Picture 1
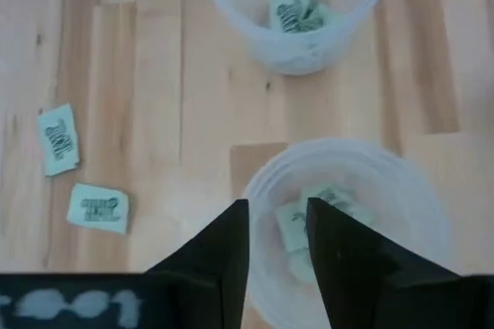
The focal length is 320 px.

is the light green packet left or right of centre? Left.
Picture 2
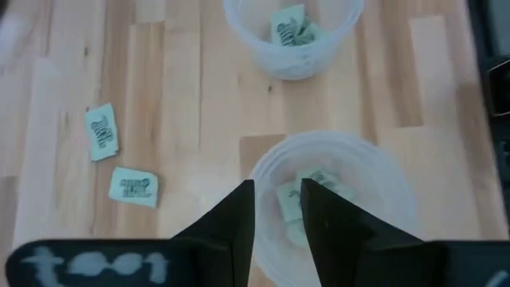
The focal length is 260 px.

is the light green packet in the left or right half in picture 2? Left.
